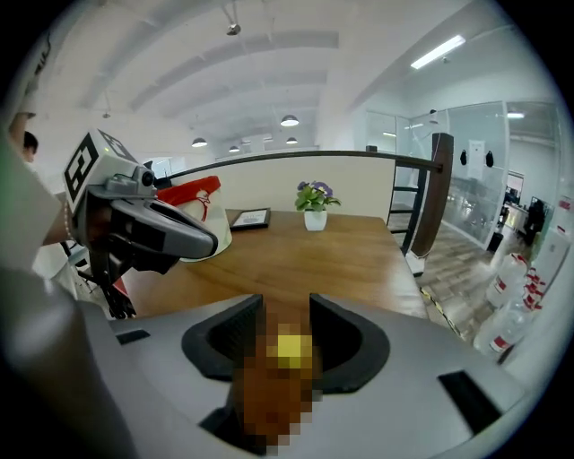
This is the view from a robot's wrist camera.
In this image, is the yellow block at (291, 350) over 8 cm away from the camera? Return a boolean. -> True
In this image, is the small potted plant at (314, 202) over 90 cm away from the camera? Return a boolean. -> False
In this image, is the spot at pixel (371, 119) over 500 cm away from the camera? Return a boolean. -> False
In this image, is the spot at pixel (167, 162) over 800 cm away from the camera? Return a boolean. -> False
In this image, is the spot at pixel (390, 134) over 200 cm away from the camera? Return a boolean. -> True
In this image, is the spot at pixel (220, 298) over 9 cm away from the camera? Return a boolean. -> True
